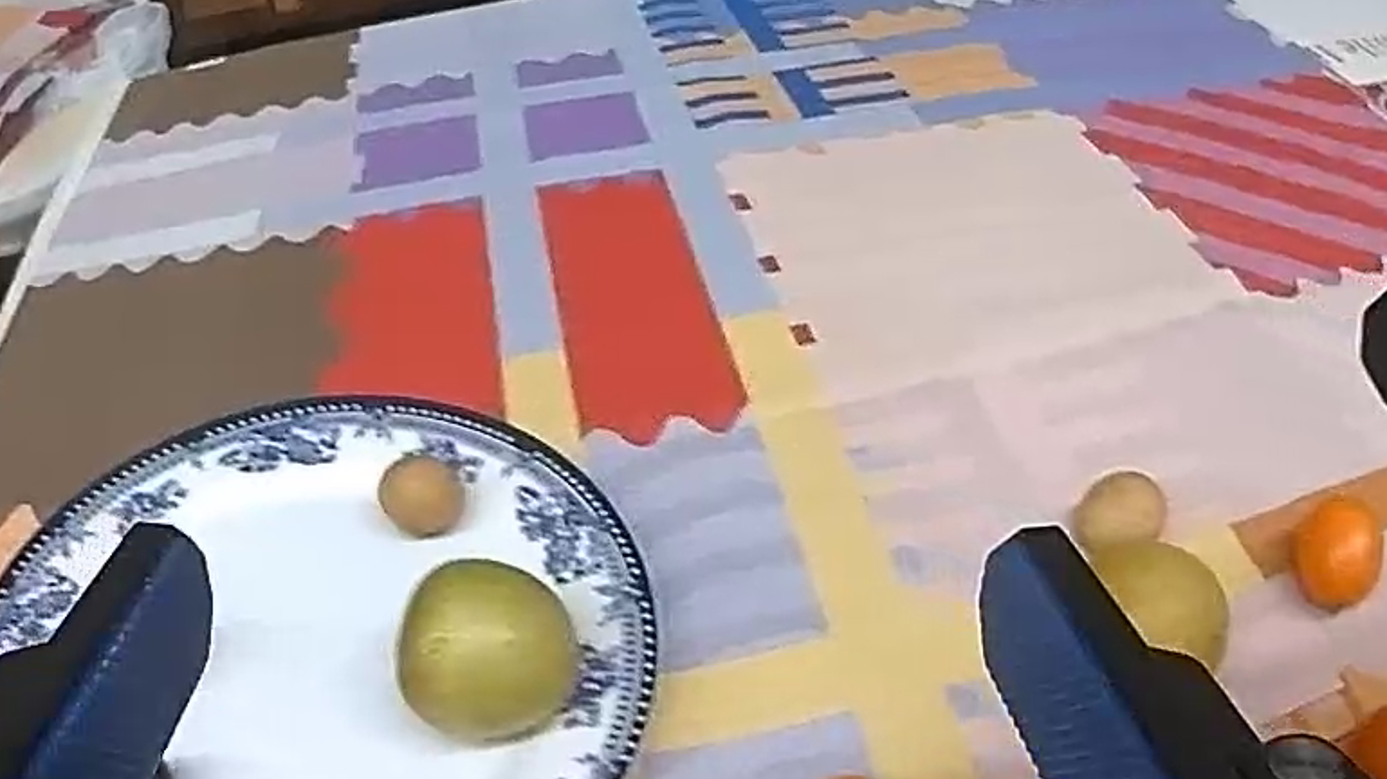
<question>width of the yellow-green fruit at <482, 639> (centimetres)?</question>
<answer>It's about 4.6 cm across.</answer>
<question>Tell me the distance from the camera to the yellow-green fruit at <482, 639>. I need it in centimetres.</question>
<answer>About 26.3 cm from the camera.</answer>
